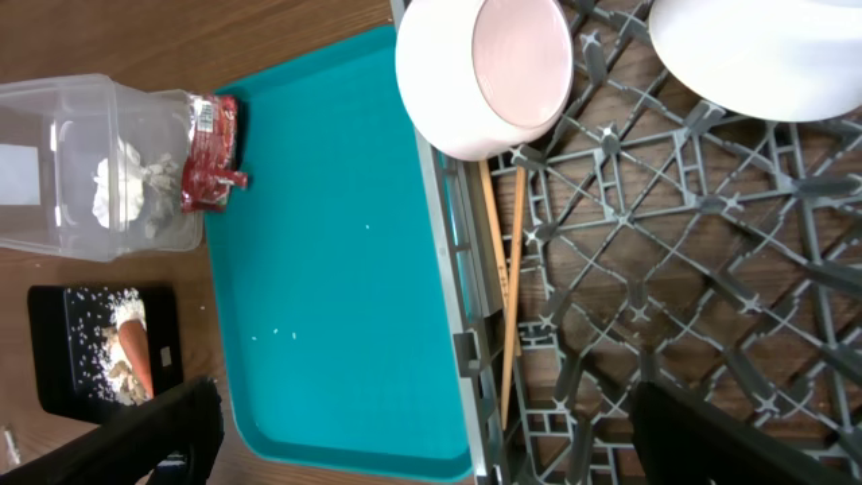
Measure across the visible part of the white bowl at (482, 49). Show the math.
Real span ≈ 10.7 cm
Opposite edges: (398, 80), (571, 80)
Span in pixels = 571 − 398 = 173 px
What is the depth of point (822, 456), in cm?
27.6
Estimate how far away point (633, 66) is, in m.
0.31
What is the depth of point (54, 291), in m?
0.64
